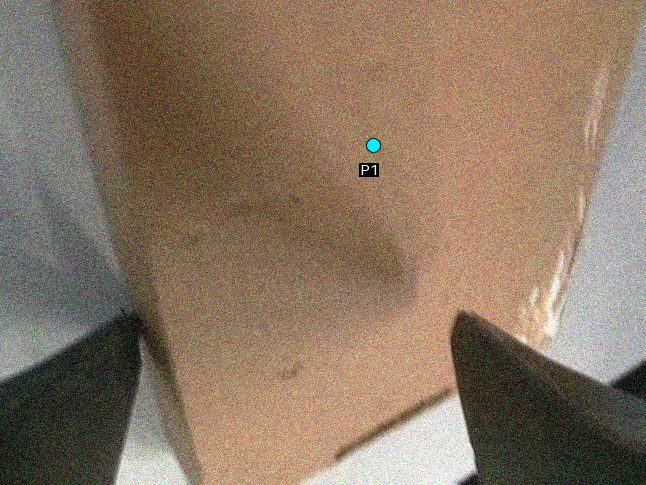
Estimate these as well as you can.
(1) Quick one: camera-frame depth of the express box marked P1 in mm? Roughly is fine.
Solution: About 127mm
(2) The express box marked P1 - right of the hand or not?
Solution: Yes
